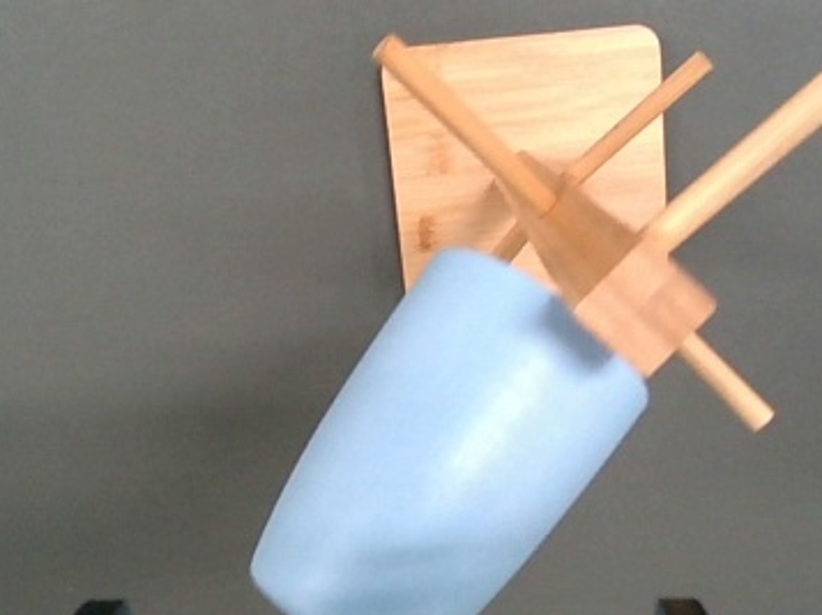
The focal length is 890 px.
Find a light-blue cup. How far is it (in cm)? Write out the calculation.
Position in the image: (482, 411)
Edge pixels: (340, 394), (537, 542)
Size in the image = √((537 − 340)² + (542 − 394)²) = 246 px
True size ≈ 6.8 cm
Distance from the camera = focal length × true size ÷ size in the image = 890 × 6.8 ÷ 246 = 24.6 cm
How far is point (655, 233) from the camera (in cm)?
23.2
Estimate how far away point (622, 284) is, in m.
0.21
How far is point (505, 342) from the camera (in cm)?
23.2
